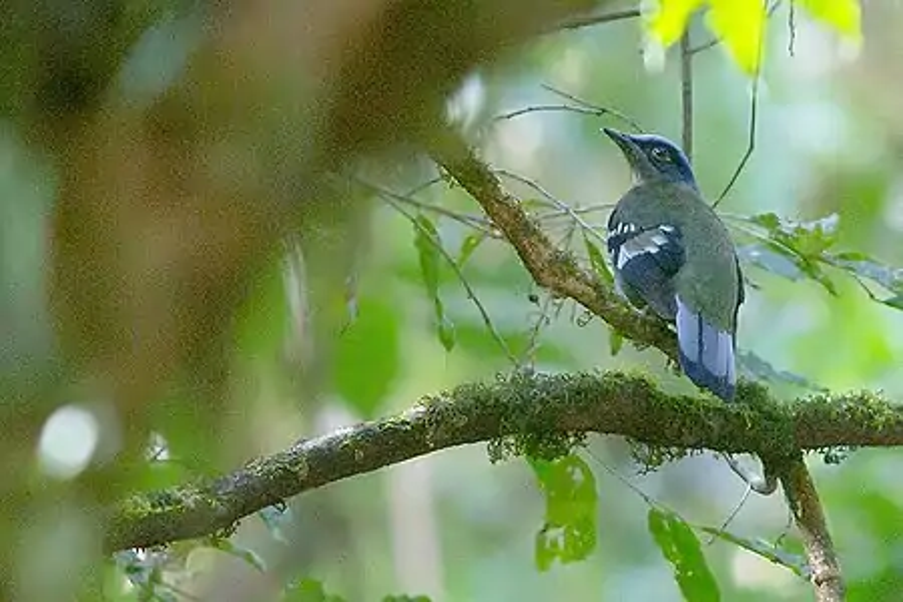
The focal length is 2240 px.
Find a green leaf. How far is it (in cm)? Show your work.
Pixel: (432, 275)
Edges: (420, 215), (448, 350)
Span in pixels = √((448 - 420)² + (350 - 215)²) = 138 px
Real span ≈ 10.6 cm
Depth = focal length · real span / span in pixels = 2240 · 10.6 / 138 = 172.1 cm
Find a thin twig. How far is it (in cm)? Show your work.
Pixel: (462, 279)
Edges: (390, 199), (518, 364)
Span in pixels = √((518 - 390)² + (364 - 199)²) = 209 px
Real span ≈ 16.0 cm
Depth = focal length · real span / span in pixels = 2240 · 16.0 / 209 = 171.5 cm
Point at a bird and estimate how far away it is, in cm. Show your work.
Pixel: (677, 259)
Edges: (633, 135), (727, 400)
Span in pixels = √((727 - 633)² + (400 - 135)²) = 281 px
Real span ≈ 26.1 cm
Depth = focal length · real span / span in pixels = 2240 · 26.1 / 281 = 208.1 cm
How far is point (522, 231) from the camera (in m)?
1.650
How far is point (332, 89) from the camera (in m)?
0.860
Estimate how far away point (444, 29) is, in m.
0.865
